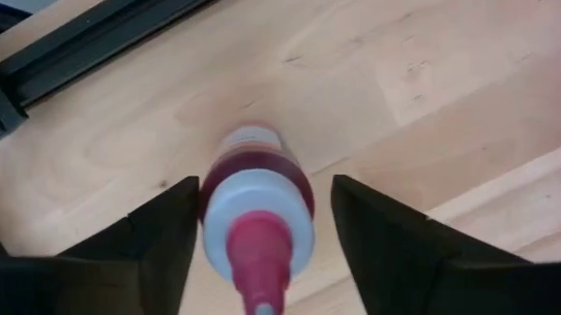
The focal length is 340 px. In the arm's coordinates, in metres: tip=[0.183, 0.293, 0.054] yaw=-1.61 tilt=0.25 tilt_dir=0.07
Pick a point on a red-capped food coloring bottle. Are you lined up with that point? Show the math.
Red-capped food coloring bottle: at (255, 214)
Going straight down, the gripper lands at: (270, 191)
Offset right in the image: about -0.006 m
Offset up in the image: about 0.004 m
Image right, in the arm's axes = (cos(yaw), sin(yaw)) = (cos(-1.61), sin(-1.61)) = (-0.039, -0.999)
Image up, in the arm's axes = (-sin(yaw), cos(yaw)) = (0.999, -0.039)
Move = offset right * image right + offset up * image up = -0.006 * (-0.039, -0.999) + 0.004 * (0.999, -0.039) = (0.004, 0.006) m
Target = tip + move = (0.183, 0.293) + (0.004, 0.006) = (0.187, 0.299) m
Length of the move = sqrt(0.004^2 + 0.006^2) = 0.007 m
Lined up (within 0.02 m)? 0.007 < 0.02, so yes
